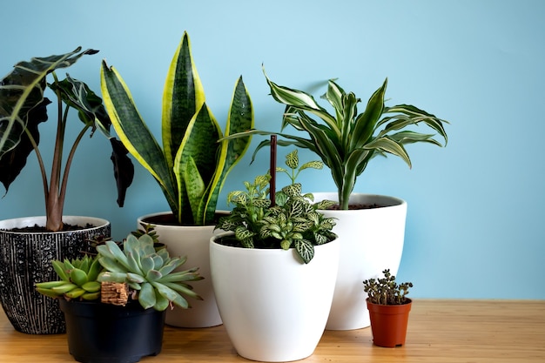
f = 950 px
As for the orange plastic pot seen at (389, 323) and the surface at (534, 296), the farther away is the surface at (534, 296).
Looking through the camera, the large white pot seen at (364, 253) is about 1.2 m away.
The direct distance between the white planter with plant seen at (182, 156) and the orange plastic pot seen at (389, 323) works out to 0.3 m.
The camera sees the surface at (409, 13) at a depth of 1.3 m.
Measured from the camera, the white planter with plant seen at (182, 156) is 1.2 m away.
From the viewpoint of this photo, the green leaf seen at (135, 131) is 1.3 m away.
